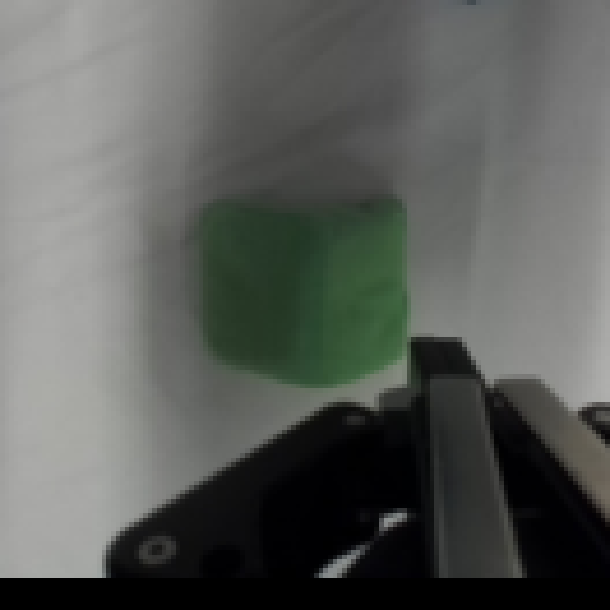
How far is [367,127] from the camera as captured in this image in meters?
0.268

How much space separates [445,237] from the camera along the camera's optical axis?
0.284 metres

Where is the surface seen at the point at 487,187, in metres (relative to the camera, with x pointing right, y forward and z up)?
(0.093, 0.280, 0.060)

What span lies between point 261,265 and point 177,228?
0.051 metres

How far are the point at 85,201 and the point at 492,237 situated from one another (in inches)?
7.92

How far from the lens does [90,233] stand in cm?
26.9

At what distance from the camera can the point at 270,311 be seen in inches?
9.95

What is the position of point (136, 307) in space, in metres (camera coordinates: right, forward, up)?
(-0.083, 0.279, -0.001)

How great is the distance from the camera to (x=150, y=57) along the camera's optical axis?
253mm

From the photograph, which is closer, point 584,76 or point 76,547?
point 584,76

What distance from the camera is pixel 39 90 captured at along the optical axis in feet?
0.829

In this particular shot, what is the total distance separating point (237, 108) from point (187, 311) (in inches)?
3.99

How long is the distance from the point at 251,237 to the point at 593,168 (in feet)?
0.593

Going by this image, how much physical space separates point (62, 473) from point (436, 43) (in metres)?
0.285

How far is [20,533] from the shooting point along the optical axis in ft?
0.990

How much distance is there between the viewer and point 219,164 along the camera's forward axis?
266mm

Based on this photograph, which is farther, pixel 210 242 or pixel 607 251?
pixel 607 251

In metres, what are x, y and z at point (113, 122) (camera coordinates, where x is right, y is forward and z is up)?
(-0.088, 0.258, 0.084)

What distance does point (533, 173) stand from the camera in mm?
280

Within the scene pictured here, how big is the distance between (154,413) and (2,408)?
7.3 cm
